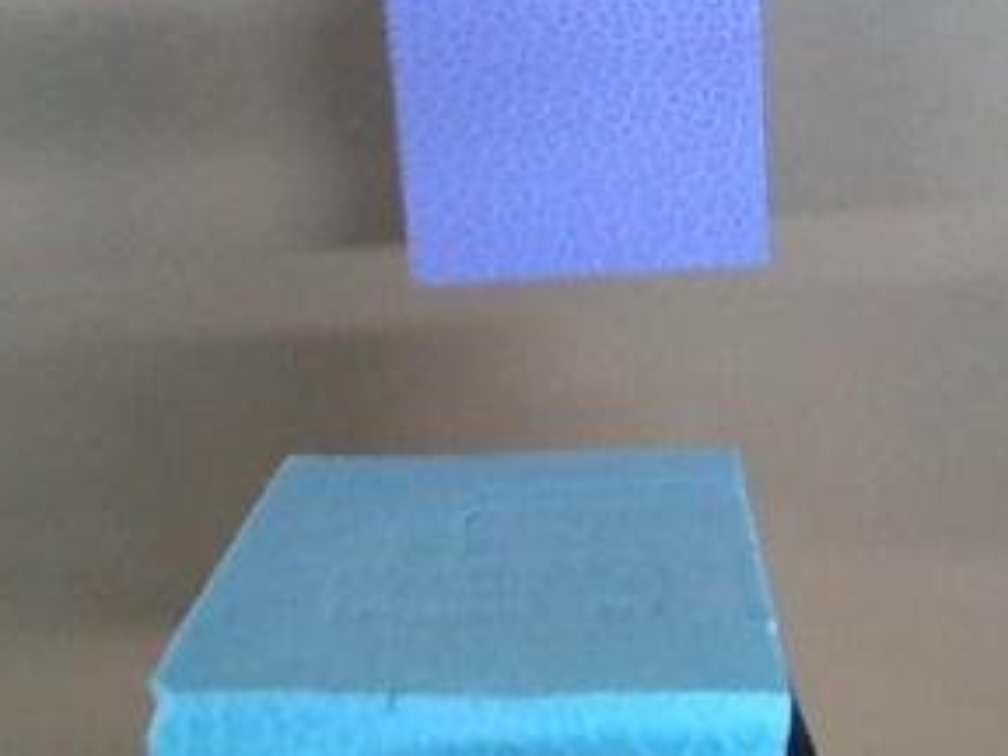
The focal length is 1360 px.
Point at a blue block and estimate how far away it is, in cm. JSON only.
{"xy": [470, 743], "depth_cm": 12.3}
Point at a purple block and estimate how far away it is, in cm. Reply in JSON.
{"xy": [582, 96], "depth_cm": 20.8}
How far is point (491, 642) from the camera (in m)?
0.132
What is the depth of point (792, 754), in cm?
13.4
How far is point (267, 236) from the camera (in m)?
0.275
